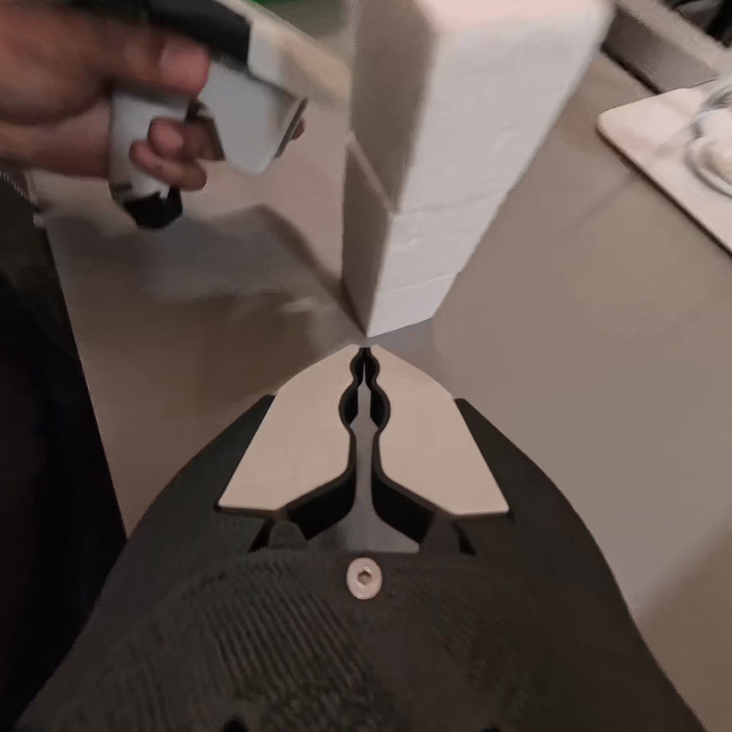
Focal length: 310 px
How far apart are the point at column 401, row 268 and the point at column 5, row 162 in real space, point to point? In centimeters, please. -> 22.0 centimetres.
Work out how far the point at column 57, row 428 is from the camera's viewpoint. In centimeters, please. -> 19.2 centimetres.
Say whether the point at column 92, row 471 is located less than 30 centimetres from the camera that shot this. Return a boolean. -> True
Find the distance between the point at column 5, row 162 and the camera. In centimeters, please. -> 16.5 centimetres.
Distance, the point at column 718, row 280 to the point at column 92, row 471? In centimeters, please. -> 47.2 centimetres.
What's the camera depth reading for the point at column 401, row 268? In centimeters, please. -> 14.0 centimetres.
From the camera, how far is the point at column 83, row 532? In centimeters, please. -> 18.0 centimetres.
